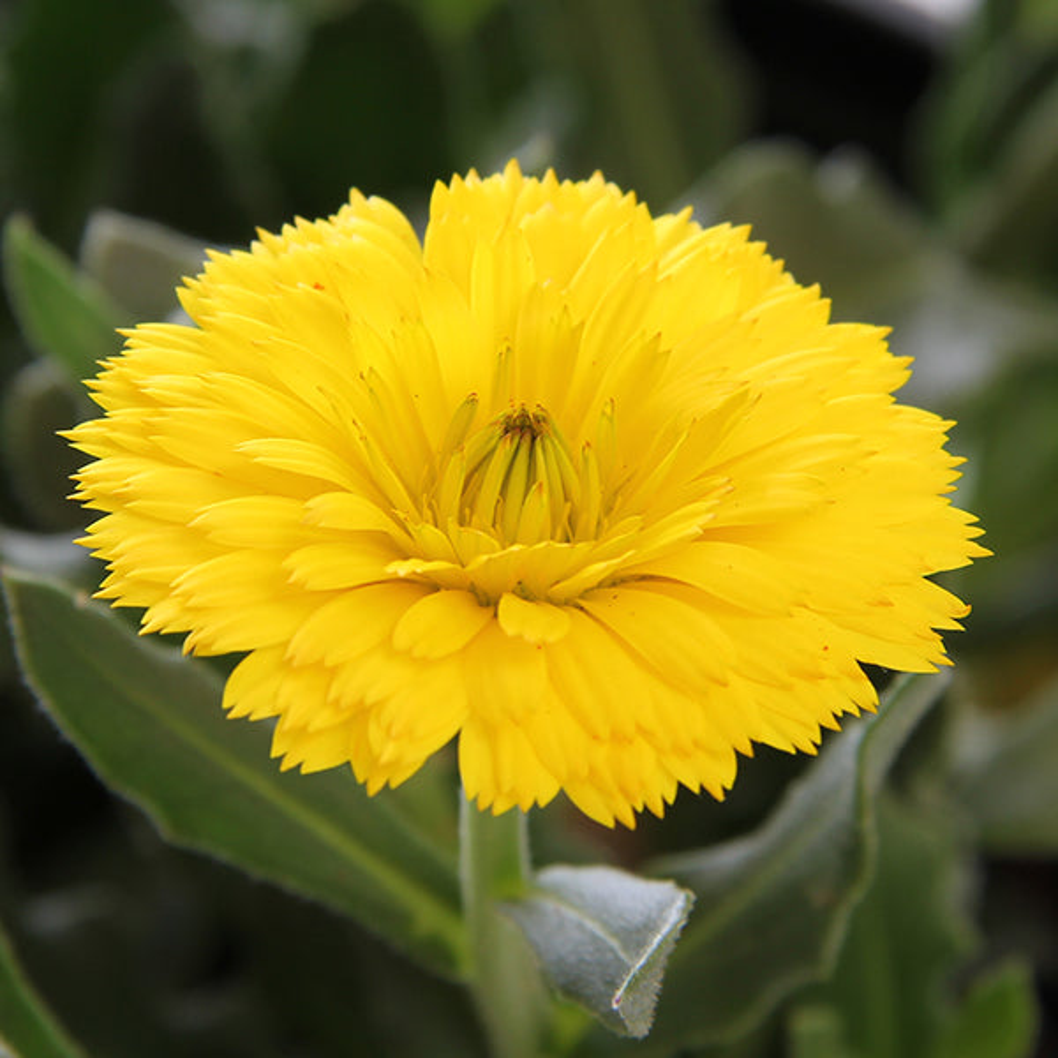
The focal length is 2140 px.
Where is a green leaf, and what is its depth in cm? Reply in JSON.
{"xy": [783, 887], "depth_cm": 19.2}
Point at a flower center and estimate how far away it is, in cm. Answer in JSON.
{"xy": [514, 480], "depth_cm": 15.6}
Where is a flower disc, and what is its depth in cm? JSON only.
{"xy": [522, 494], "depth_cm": 15.7}
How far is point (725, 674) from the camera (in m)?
0.141
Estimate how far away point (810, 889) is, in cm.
18.8
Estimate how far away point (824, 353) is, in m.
0.155
